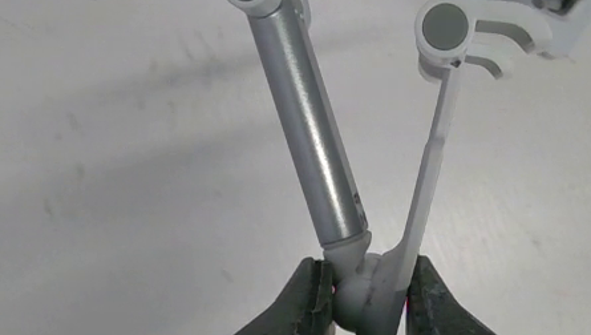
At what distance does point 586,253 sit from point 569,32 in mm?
138

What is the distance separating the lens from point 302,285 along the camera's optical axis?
11.6 centimetres

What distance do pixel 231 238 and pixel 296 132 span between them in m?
0.20

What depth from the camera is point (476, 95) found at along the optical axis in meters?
0.34

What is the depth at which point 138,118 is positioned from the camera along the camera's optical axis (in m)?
0.33

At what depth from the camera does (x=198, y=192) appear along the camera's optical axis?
1.061ft

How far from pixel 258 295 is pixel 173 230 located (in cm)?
5.7

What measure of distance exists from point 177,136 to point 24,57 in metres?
0.09

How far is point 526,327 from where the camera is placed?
322 millimetres

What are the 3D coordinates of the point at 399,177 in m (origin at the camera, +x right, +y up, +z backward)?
(0.060, -0.006, -0.330)

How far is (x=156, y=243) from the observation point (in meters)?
0.32

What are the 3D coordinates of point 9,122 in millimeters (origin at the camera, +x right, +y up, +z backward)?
(-147, 23, -324)

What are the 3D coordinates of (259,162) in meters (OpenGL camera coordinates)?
(-0.019, 0.002, -0.327)

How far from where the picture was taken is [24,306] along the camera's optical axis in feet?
1.02

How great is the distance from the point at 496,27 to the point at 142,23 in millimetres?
243

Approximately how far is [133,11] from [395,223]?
0.612 ft

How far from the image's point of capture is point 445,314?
0.311 ft

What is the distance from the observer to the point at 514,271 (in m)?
0.33
